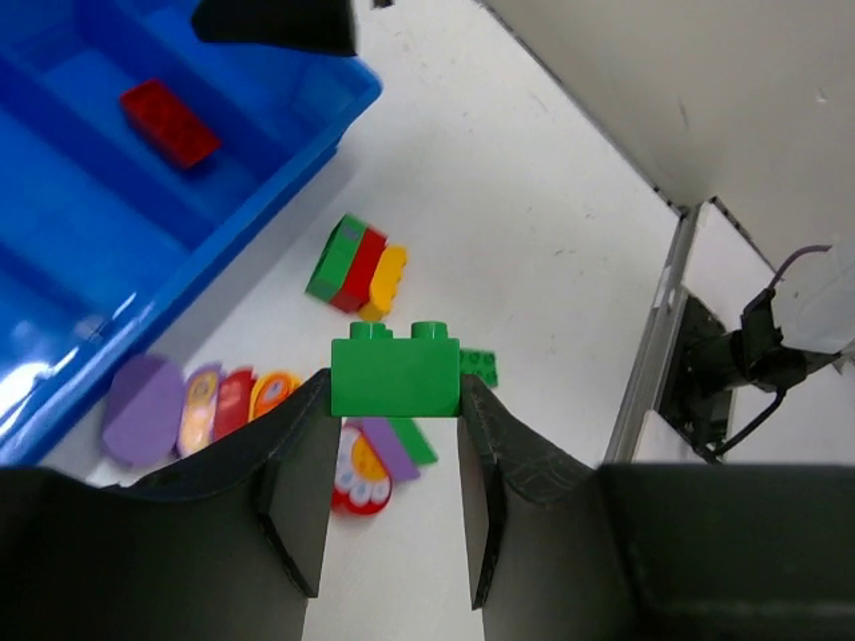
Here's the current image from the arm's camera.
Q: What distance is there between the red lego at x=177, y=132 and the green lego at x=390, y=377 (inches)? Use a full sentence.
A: Between the red lego at x=177, y=132 and the green lego at x=390, y=377, the distance is 12.6in.
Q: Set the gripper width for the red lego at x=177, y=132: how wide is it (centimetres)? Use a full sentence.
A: Edge to edge, the red lego at x=177, y=132 spans 3.6cm.
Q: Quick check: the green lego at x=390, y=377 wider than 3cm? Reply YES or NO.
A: NO
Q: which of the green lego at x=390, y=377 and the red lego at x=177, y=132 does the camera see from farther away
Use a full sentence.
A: Depth comparison of the green lego at x=390, y=377 and the red lego at x=177, y=132: the farther is the red lego.
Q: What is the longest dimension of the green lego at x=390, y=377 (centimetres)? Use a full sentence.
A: In the real world, the longest dimension of the green lego at x=390, y=377 is about 3.1cm.
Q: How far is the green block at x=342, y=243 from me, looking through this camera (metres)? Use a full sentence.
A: The depth of the green block at x=342, y=243 is 0.398m.
